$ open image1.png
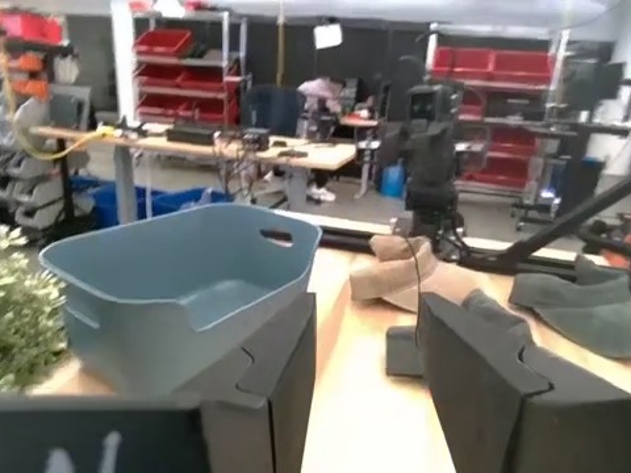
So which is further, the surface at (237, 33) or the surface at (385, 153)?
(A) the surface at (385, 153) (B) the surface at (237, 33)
(B) the surface at (237, 33)

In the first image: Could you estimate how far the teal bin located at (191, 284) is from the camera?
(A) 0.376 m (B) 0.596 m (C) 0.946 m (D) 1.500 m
(B) 0.596 m

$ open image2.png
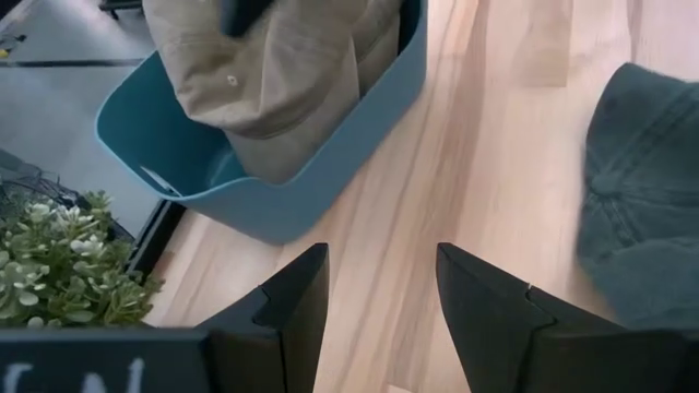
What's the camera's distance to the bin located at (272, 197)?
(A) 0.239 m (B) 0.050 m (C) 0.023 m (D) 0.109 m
(A) 0.239 m

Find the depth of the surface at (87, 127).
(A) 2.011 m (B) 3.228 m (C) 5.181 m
(A) 2.011 m

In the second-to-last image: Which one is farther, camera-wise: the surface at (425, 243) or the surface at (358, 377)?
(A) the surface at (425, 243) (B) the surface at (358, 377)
(A) the surface at (425, 243)

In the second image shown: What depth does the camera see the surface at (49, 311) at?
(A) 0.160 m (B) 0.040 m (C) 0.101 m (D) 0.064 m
(A) 0.160 m

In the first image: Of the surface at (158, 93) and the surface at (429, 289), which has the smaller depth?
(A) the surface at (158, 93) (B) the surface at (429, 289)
(B) the surface at (429, 289)

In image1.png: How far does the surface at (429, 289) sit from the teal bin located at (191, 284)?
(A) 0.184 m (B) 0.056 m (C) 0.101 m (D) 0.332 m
(D) 0.332 m

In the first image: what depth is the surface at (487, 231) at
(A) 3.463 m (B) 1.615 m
(A) 3.463 m

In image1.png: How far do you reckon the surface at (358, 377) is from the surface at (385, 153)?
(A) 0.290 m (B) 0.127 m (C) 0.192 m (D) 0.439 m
(A) 0.290 m

